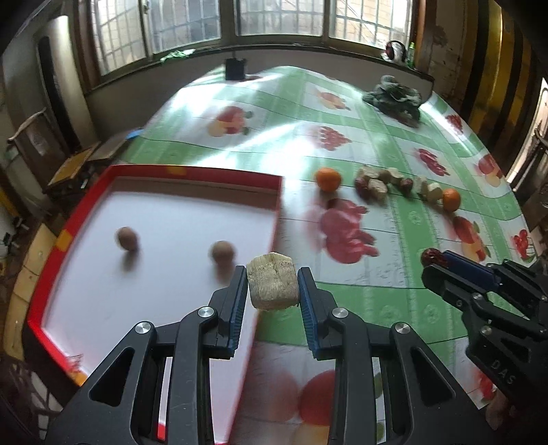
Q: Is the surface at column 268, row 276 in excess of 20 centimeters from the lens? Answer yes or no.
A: No.
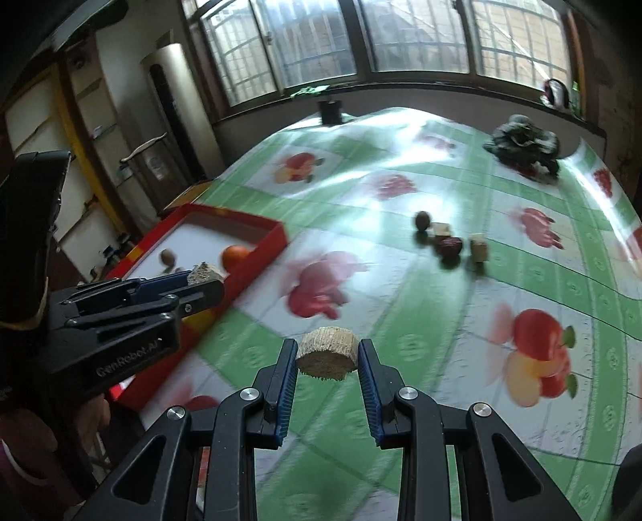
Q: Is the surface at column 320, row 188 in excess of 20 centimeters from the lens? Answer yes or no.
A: Yes.
